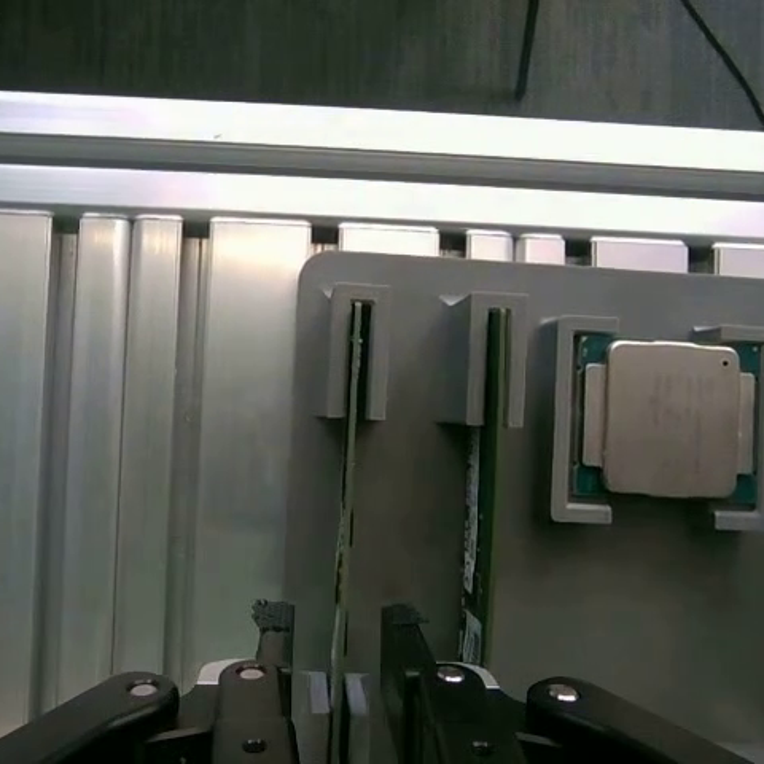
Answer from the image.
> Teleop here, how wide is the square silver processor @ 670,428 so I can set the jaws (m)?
I'd estimate 0.040 m.
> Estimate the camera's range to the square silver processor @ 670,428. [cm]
It's roughly 17.3 cm from the lens.
